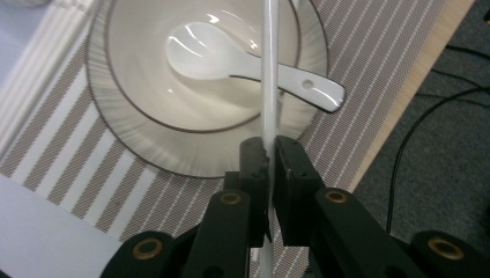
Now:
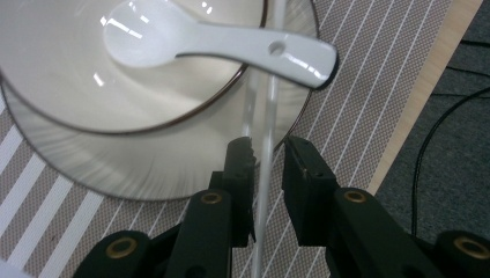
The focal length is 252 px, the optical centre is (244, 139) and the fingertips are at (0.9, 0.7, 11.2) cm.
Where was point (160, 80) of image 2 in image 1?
[206, 87]
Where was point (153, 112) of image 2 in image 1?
[200, 111]
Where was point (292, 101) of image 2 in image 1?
[306, 109]
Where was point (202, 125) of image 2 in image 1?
[242, 128]
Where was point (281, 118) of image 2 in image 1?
[296, 121]
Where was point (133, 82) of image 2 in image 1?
[185, 87]
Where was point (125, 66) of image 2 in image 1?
[180, 75]
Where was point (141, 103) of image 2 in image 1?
[192, 104]
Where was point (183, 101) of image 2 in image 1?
[224, 105]
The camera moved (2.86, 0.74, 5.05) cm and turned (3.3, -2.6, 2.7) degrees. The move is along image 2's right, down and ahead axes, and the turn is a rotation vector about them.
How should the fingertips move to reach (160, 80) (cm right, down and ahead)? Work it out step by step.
Same point in image 1: (206, 87)
Lens distortion: small
With the camera's turn undone = (206, 87) rotated by (-3.3, 2.6, -2.7) degrees = (216, 104)
Parallax in x = 216 - 160 = 56 px
Pixels from centre = 216 - 244 = -28 px
Depth = (focal length * move right - pixels from centre * move ahead) / parallax = (252 * 2.86 - (-28) * 5.05) / 56 = (720.72 - (-141.4)) / 56 = 862.12 / 56 = 15.4 cm
Right of the camera = (x - centre x) * depth / focal length = (160 - 244) * 15.4 / 252 = -5.1 cm
Down from the camera = (y - centre y) * depth / focal length = (80 - 139) * 15.4 / 252 = -3.6 cm
Offset = (right, down, depth) - fingertips = (-5.1, -3.6, 15.4) - (0.9, 0.7, 11.2) = (-6.0, -4.3, 4.2) cm
Would the fingertips close on that exact spot? no
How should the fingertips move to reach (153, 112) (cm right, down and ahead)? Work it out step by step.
Same point in image 1: (200, 111)
Lens distortion: small
With the camera's turn undone = (200, 111) rotated by (-3.3, 2.6, -2.7) degrees = (211, 128)
Parallax in x = 211 - 153 = 58 px
Pixels from centre = 211 - 244 = -33 px
Depth = (focal length * move right - pixels from centre * move ahead) / parallax = (252 * 2.86 - (-33) * 5.05) / 58 = (720.72 - (-166.65)) / 58 = 887.37 / 58 = 15.3 cm
Right of the camera = (x - centre x) * depth / focal length = (153 - 244) * 15.3 / 252 = -5.5 cm
Down from the camera = (y - centre y) * depth / focal length = (112 - 139) * 15.3 / 252 = -1.6 cm
Offset = (right, down, depth) - fingertips = (-5.5, -1.6, 15.3) - (0.9, 0.7, 11.2) = (-6.4, -2.3, 4.1) cm
Would the fingertips close on that exact spot? no
